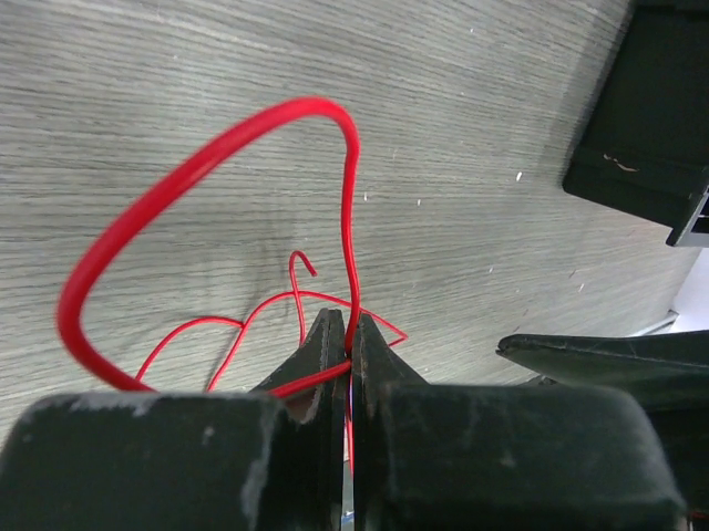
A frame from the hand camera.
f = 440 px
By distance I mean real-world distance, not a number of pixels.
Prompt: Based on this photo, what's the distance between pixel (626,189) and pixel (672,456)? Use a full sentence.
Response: The direct distance between pixel (626,189) and pixel (672,456) works out to 152 mm.

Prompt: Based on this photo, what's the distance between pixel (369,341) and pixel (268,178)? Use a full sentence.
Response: The direct distance between pixel (369,341) and pixel (268,178) works out to 80 mm.

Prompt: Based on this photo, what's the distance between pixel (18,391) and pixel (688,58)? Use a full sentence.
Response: The direct distance between pixel (18,391) and pixel (688,58) works out to 337 mm.

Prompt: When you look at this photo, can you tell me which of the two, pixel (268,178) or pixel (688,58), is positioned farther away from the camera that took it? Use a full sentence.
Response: Comparing how far pixel (268,178) and pixel (688,58) are from the camera, the farther is pixel (688,58).

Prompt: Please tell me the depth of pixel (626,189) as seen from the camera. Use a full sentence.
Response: From where the picture was taken, pixel (626,189) is about 254 mm away.

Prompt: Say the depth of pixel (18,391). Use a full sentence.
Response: The distance between the camera and pixel (18,391) comes out to 139 mm.

